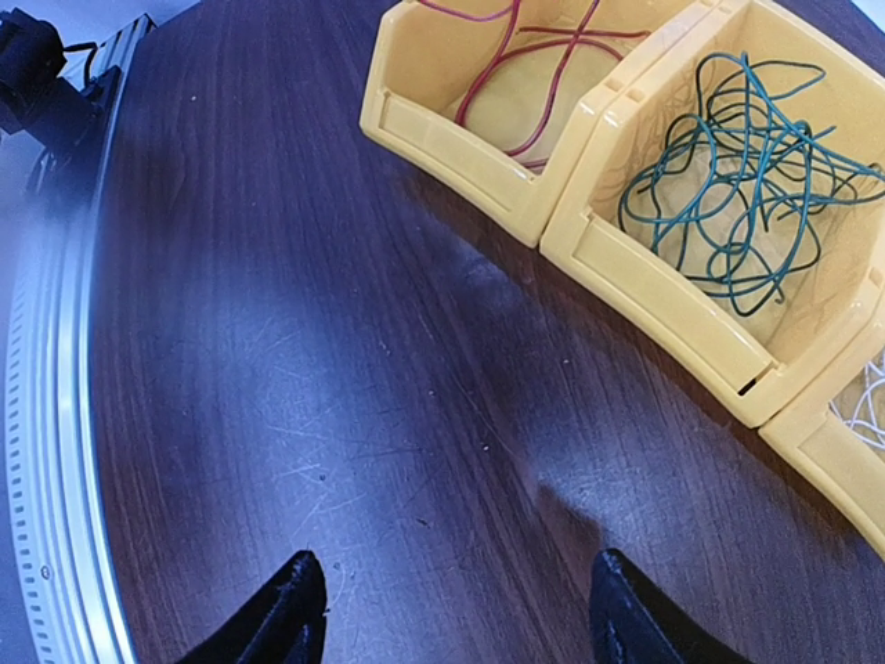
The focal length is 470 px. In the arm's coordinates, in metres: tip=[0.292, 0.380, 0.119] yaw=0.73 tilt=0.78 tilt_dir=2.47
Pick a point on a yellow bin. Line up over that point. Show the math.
Yellow bin: pixel (432, 54)
Spot straight below the gripper: (496, 537)
Error right in the picture ≈ -0.019 m
Error up in the picture ≈ 0.243 m
Picture right, in the arm's axes = (cos(yaw), sin(yaw)) = (cos(0.73), sin(0.73)) = (0.745, 0.667)
Picture up, in the arm's axes = (-sin(yaw), cos(yaw)) = (-0.667, 0.745)
Move = error right × picture right + error up × picture up = -0.019 × (0.745, 0.667) + 0.243 × (-0.667, 0.745) = (-0.176, 0.168) m
New position = tip + move = (0.292, 0.380) + (-0.176, 0.168) = (0.116, 0.548) m
Distance to move = √((-0.176)² + 0.168²) = 0.243 m
Lined up before the move (within 0.02 m)? 0.243 ≥ 0.02, so no
